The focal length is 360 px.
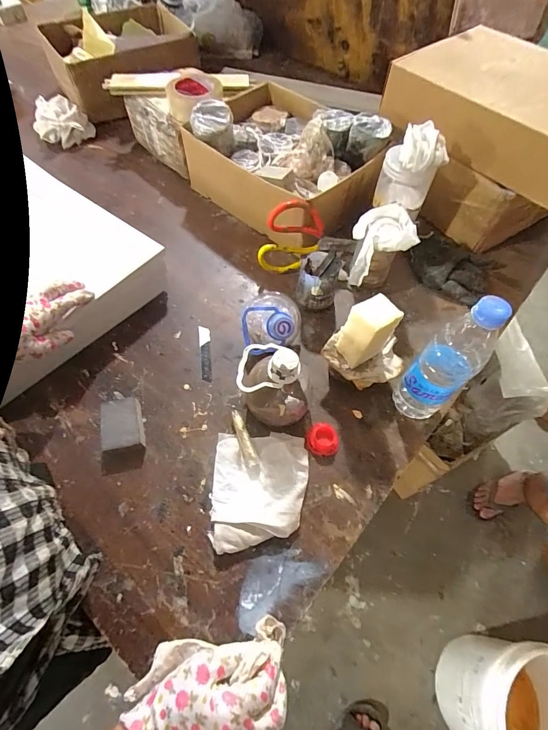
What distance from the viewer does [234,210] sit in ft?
2.232

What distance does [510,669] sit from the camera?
73.9cm

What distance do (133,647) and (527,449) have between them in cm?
138.4

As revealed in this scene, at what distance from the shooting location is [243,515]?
43.1 centimetres

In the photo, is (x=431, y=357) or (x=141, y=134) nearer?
(x=431, y=357)

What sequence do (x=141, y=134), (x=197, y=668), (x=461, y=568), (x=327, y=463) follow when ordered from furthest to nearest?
(x=461, y=568)
(x=141, y=134)
(x=327, y=463)
(x=197, y=668)

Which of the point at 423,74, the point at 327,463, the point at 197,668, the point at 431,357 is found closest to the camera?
the point at 197,668

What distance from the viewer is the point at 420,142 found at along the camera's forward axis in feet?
1.738

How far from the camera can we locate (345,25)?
85.7 cm

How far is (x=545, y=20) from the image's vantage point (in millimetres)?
1326

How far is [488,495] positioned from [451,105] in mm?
1127

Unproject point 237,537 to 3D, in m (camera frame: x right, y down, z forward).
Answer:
(-0.042, 0.200, 0.419)

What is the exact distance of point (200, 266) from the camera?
0.649 metres

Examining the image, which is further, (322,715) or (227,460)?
(322,715)

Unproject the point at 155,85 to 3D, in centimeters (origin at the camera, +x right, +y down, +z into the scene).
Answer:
(-23.7, -55.9, 72.1)

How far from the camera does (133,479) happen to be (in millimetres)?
467

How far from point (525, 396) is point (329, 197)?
2.466 ft

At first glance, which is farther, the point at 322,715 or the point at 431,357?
the point at 322,715

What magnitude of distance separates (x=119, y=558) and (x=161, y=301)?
380 millimetres

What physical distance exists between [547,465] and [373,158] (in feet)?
4.041

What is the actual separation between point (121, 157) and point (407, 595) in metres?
1.392

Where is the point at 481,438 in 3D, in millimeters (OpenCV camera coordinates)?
(582, 206, 1012)

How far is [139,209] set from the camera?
2.369 ft
